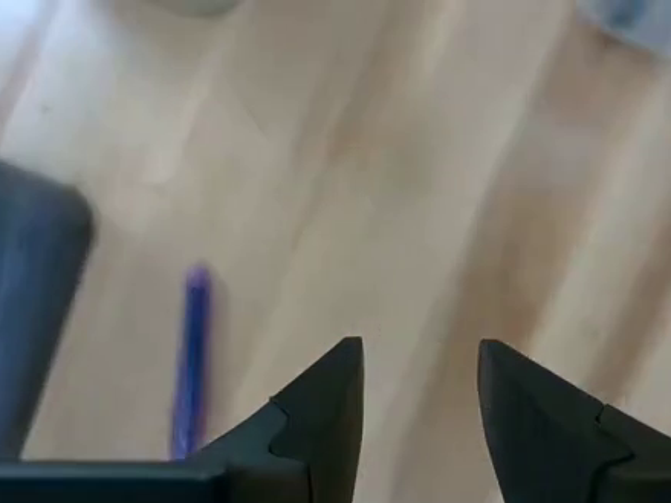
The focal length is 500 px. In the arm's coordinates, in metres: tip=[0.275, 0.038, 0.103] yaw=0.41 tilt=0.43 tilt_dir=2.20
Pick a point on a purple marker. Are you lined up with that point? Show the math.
Purple marker: pixel (191, 367)
Where the gripper would land: (433, 343)
Gap right in the image ~ -0.106 m
Gap up in the image ~ -0.012 m
Image right, in the arm's axes = (cos(yaw), sin(yaw)) = (cos(0.41), sin(0.41)) = (0.917, 0.399)
Image up, in the arm's axes = (-sin(yaw), cos(yaw)) = (-0.399, 0.917)
Move = gap right * image right + gap up * image up = -0.106 * (0.917, 0.399) + (-0.012) * (-0.399, 0.917) = (-0.092, -0.053) m
Target = tip + move = (0.275, 0.038) + (-0.092, -0.053) = (0.183, -0.015) m
Distance to move = sqrt((-0.092)**2 + (-0.053)**2) = 0.106 m
Lined up (within 0.02 m)? 0.106 >= 0.02, so no
